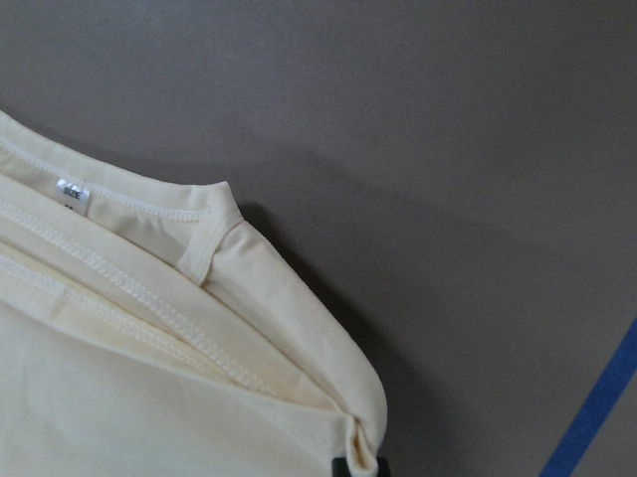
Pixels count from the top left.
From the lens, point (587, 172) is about 17.8 cm away.
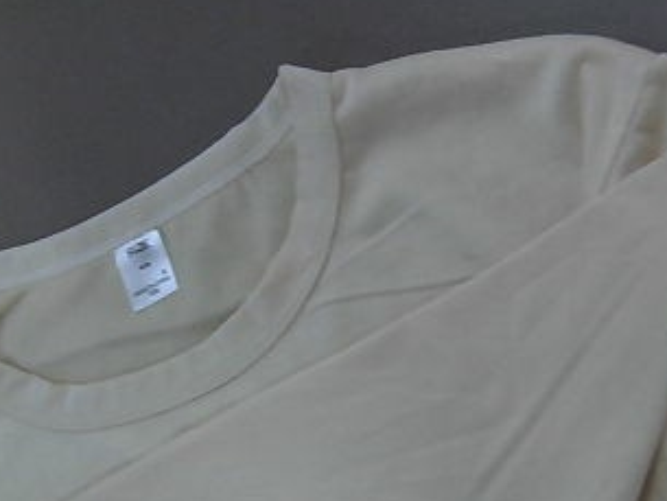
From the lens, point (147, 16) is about 40.4 cm away.
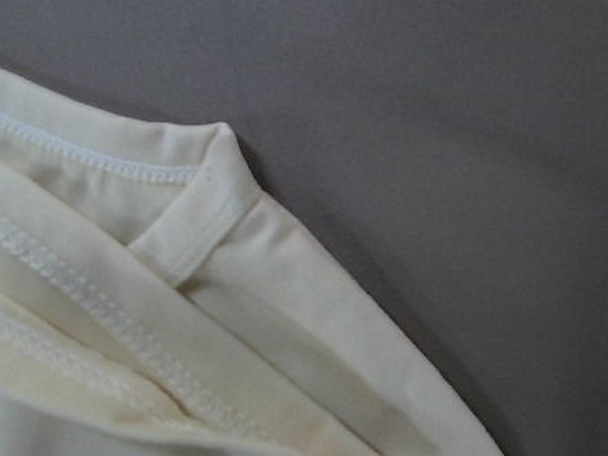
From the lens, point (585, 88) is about 15.3 cm away.
